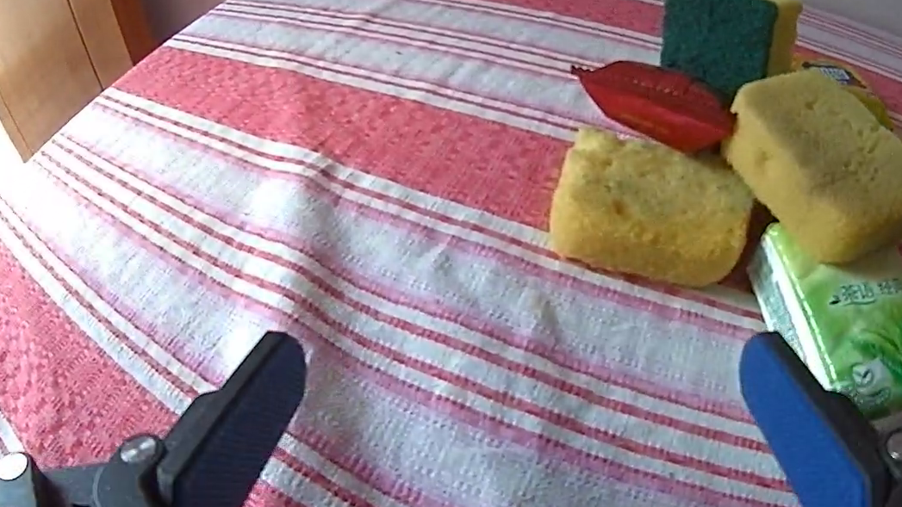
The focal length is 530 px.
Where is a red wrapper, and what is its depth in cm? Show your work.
Pixel: (657, 107)
Opposite edges: (637, 132), (665, 69)
Size in the image = √((665 - 637)² + (132 - 69)²) = 69 px
Actual size ≈ 2.5 cm
Depth = focal length × actual size / size in the image = 530 × 2.5 / 69 = 19.2 cm
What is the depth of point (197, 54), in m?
0.283
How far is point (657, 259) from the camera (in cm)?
16.1
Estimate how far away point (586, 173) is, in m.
0.177
